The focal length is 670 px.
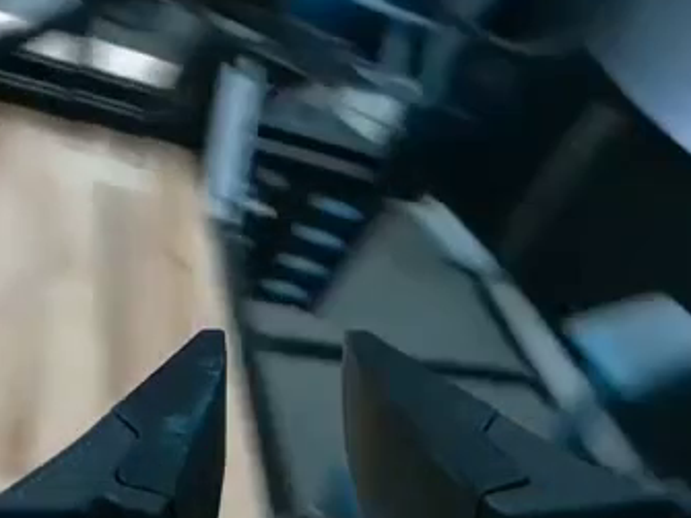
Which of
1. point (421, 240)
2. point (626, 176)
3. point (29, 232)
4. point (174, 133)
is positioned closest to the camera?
point (29, 232)

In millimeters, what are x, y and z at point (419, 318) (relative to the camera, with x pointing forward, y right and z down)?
(2275, 230, 196)

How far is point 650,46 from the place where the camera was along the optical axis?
7.129 ft

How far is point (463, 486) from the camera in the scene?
0.220 ft

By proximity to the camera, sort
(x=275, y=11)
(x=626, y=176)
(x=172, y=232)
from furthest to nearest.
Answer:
(x=626, y=176)
(x=172, y=232)
(x=275, y=11)

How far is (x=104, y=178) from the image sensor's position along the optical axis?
0.55m

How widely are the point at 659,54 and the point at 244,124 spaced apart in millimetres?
1913

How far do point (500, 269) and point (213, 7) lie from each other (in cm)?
241.8

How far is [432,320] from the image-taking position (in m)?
2.30

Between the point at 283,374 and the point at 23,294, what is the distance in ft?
0.63

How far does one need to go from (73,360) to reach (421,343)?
183.4 cm

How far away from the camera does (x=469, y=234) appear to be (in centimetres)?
276.6

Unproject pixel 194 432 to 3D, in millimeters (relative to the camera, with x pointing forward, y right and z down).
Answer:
(68, -16, 18)

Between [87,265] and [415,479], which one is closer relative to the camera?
[415,479]

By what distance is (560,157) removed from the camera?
2.46 meters

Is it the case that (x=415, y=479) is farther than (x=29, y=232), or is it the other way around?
(x=29, y=232)

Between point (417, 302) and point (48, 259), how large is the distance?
1952 mm

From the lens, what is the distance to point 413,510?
0.259 ft

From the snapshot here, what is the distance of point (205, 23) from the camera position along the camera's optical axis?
31.1 centimetres

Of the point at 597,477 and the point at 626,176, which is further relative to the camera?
the point at 626,176

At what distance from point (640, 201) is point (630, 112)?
28.6 cm

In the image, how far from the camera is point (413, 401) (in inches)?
3.23

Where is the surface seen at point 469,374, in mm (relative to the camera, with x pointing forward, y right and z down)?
(2178, 370, 358)
